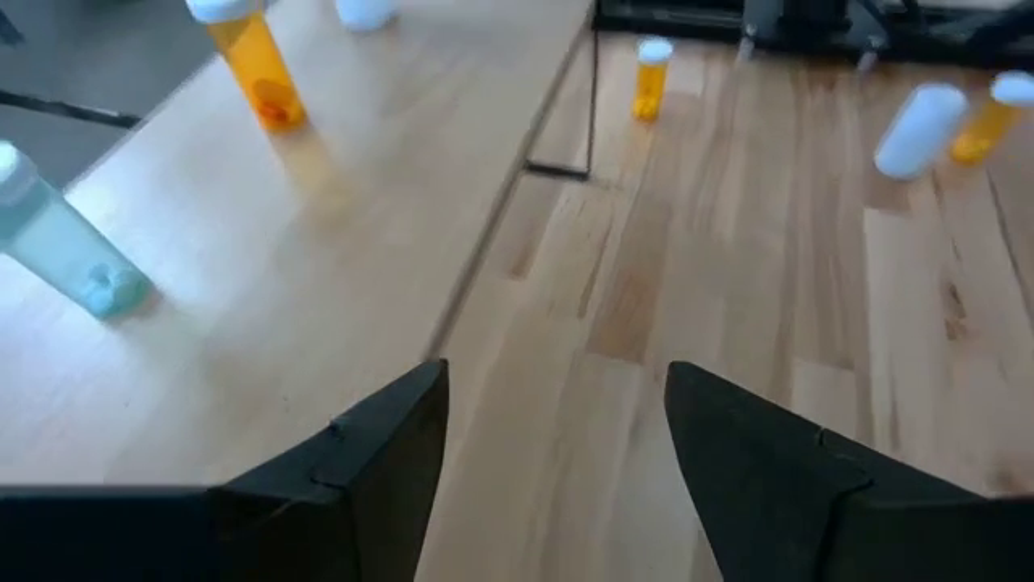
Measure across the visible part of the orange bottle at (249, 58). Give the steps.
Actual span: about 2.2 cm
Endpoints: (231, 70), (274, 43)
Span in pixels = sqrt((274 - 231)^2 + (70 - 43)^2) = 51 px
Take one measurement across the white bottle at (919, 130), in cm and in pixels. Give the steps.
Actual span: about 4.3 cm
Endpoints: (897, 116), (946, 147)
Span in pixels = sqrt((946 - 897)^2 + (147 - 116)^2) = 58 px
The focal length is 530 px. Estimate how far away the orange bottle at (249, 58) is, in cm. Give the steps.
Distance from the camera = focal length * actual span / span in pixels = 530 * 2.2 / 51 = 22.9 cm
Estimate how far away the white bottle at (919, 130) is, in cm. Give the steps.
Distance from the camera = focal length * actual span / span in pixels = 530 * 4.3 / 58 = 39.3 cm
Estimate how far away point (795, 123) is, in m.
0.443
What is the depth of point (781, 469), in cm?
7.0
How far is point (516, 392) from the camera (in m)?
0.324
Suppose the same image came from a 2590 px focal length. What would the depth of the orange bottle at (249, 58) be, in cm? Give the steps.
Distance from the camera = focal length * actual span / span in pixels = 2590 * 2.2 / 51 = 111.7 cm
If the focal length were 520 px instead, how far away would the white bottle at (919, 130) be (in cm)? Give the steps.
Distance from the camera = focal length * actual span / span in pixels = 520 * 4.3 / 58 = 38.6 cm
